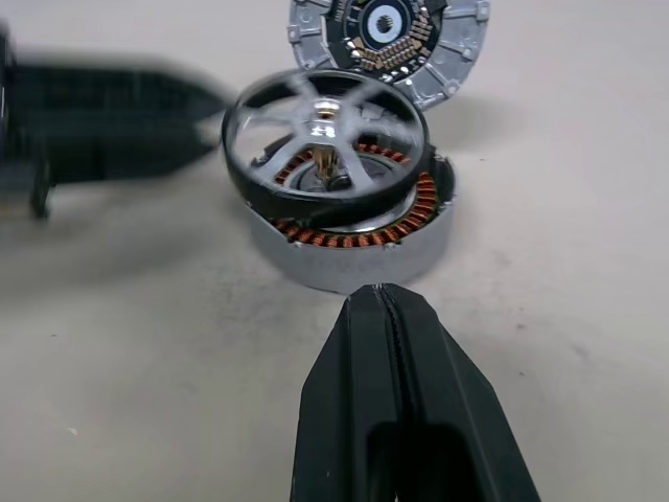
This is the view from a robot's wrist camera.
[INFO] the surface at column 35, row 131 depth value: 0.13 m
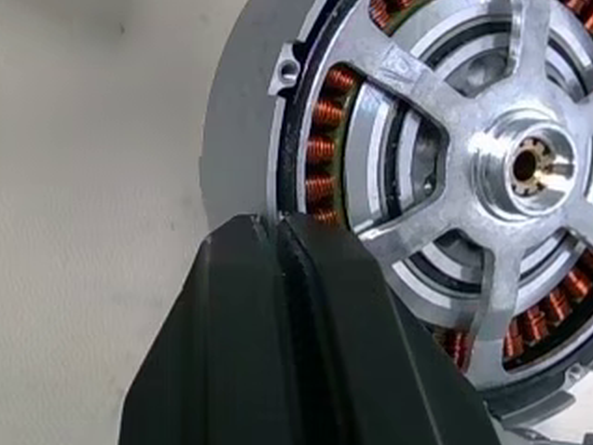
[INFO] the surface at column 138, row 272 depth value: 0.12 m
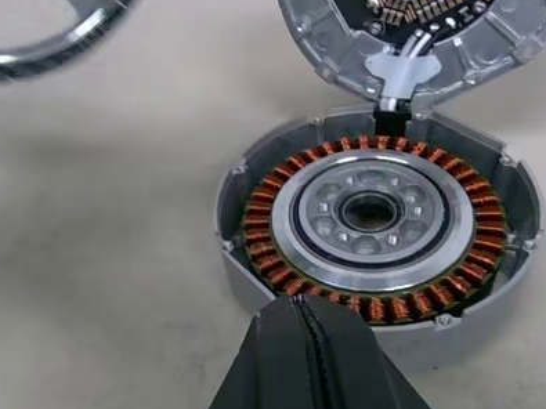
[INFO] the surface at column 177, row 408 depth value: 0.15 m
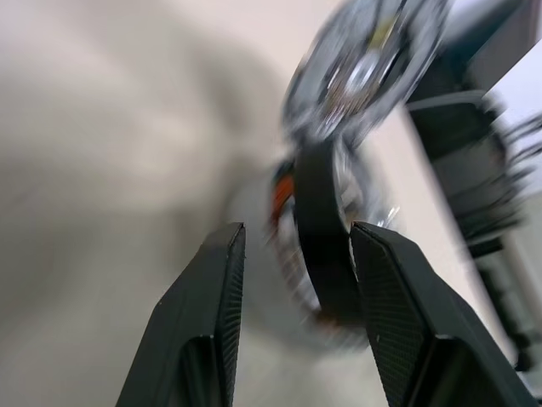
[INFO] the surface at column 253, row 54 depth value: 0.23 m
